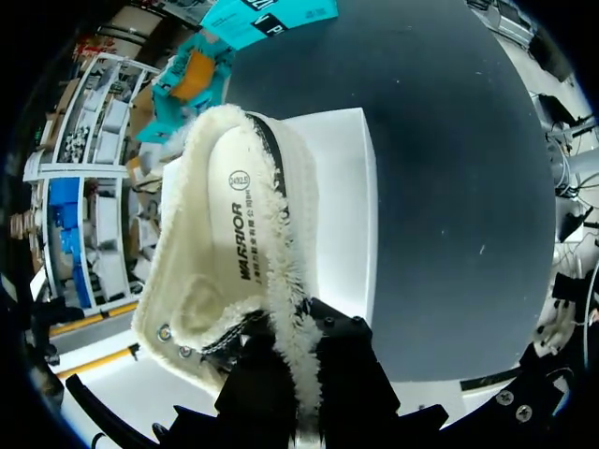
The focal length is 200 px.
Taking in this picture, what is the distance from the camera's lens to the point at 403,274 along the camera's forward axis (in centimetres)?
25.6

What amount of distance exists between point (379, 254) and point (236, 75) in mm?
507

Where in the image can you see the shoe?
(224, 233)

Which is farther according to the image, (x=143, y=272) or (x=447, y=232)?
(x=143, y=272)

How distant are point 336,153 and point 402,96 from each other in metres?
0.214

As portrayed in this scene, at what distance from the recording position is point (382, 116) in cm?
24.7

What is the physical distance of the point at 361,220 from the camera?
143 millimetres

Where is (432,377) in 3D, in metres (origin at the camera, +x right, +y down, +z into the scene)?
(0.231, 0.272, 0.237)

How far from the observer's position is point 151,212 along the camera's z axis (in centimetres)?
121.6

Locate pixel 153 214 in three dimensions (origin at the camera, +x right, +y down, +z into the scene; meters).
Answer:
(-1.222, -0.135, 1.209)

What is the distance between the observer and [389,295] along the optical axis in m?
0.266

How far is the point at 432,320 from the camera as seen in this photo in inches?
9.46

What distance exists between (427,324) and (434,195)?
19.5 centimetres

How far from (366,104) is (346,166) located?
0.197 meters

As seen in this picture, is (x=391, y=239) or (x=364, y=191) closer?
(x=364, y=191)

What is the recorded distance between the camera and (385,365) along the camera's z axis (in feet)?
0.891

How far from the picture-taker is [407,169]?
243 millimetres

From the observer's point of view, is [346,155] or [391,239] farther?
[391,239]
